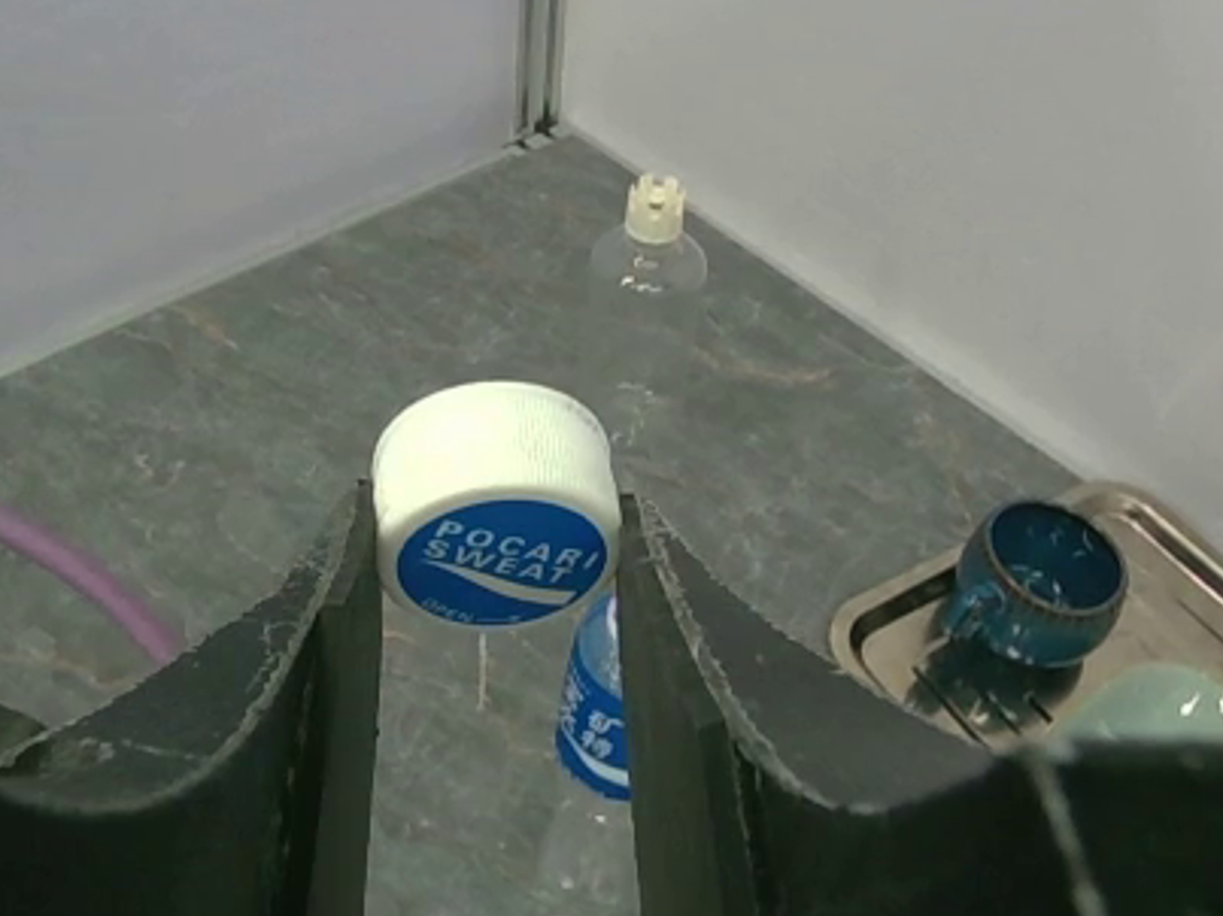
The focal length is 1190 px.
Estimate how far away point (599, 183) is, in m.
0.999
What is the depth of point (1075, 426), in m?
0.794
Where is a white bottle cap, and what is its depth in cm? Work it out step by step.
Pixel: (496, 468)
Edge pixels: (374, 503), (617, 503)
Apparent span = 617 − 374 = 243 px
True span ≈ 2.7 cm
Depth = focal length × true span / apparent span = 1190 × 2.7 / 243 = 13.2 cm
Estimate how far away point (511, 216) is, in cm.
95.8
